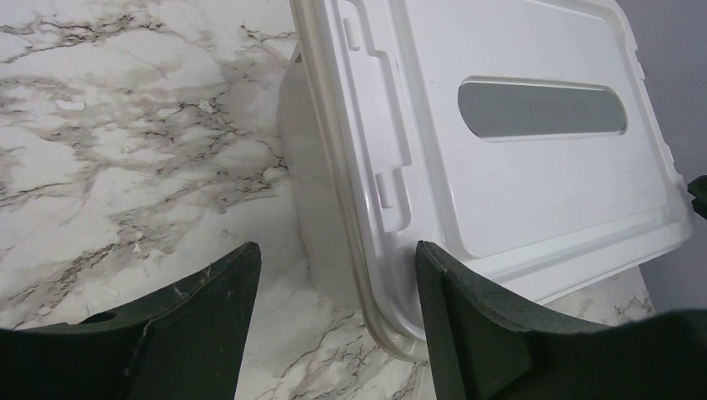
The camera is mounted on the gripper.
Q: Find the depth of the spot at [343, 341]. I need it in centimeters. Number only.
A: 30
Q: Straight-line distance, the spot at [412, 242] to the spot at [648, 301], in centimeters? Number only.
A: 56
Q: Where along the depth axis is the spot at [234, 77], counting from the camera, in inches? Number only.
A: 12
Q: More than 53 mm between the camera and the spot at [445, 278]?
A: Yes.
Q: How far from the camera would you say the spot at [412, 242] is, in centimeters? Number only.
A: 16
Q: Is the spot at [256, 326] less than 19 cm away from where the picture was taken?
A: No.
